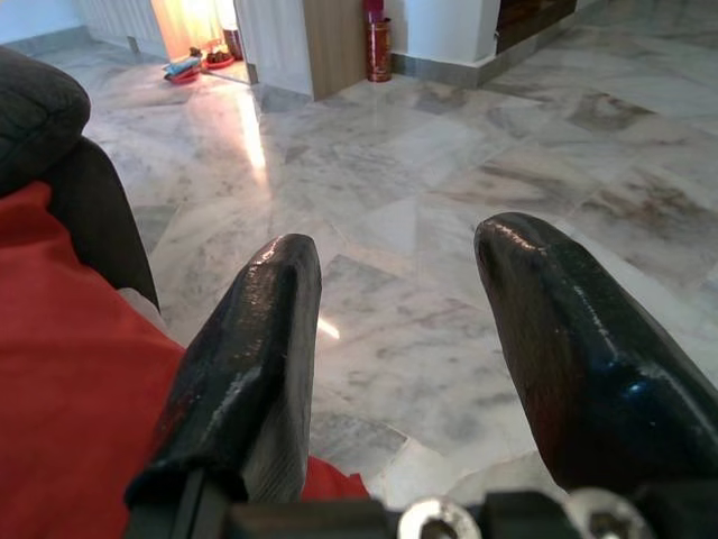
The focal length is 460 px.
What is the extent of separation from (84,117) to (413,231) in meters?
0.786

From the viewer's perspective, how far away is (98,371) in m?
0.394

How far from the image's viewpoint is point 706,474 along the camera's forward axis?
0.059m

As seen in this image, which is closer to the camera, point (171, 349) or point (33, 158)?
point (33, 158)

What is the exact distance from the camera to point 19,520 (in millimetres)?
329

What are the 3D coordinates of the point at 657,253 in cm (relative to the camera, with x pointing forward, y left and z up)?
(101.4, -67.6, 2.9)

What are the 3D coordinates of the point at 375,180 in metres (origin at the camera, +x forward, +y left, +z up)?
(1.321, -0.049, 0.251)

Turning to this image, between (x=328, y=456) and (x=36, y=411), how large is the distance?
44.3 cm

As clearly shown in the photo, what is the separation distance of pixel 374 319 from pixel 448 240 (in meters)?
0.305

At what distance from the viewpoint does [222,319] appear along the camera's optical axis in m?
0.064

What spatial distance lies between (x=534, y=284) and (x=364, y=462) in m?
0.689

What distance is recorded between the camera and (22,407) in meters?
0.348

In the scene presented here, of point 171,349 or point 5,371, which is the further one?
point 171,349

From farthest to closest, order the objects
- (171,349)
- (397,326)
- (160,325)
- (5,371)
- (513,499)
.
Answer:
(397,326)
(160,325)
(171,349)
(5,371)
(513,499)

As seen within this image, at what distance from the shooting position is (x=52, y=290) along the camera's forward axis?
0.397 m

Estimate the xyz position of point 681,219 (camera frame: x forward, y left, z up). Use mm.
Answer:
(1106, -796, 115)

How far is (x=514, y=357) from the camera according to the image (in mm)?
85

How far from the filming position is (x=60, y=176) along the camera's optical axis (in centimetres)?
44.3

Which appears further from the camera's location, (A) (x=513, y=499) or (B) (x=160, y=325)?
(B) (x=160, y=325)

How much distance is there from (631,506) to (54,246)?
0.501 metres

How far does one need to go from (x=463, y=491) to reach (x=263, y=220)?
80.8 cm

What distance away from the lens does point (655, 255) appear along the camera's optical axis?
1.007 metres

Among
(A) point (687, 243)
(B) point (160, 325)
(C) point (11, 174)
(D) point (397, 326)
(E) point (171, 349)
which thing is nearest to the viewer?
(C) point (11, 174)
